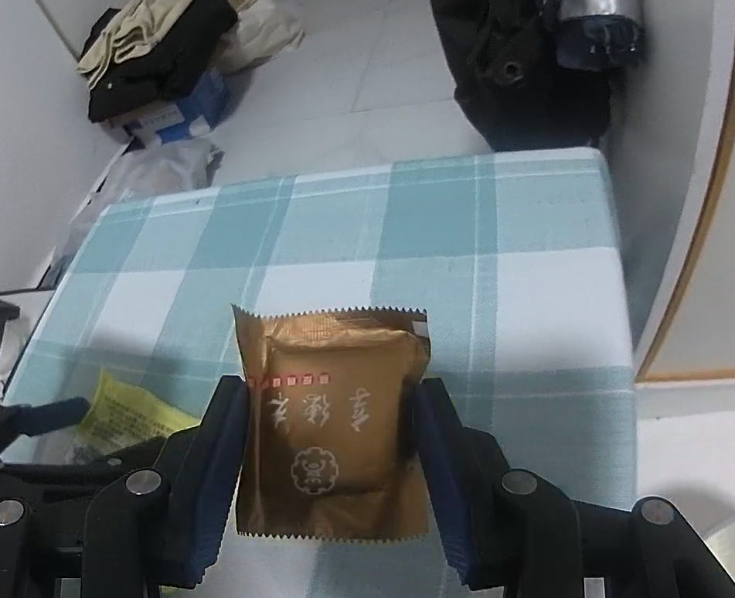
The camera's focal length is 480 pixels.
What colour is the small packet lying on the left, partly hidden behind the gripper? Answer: It is mostly yellow.
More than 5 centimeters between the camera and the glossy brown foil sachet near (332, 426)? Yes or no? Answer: Yes.
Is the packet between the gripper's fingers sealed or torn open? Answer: It looks sealed.
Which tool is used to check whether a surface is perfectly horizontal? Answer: A spirit level
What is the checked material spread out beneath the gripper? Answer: A tablecloth
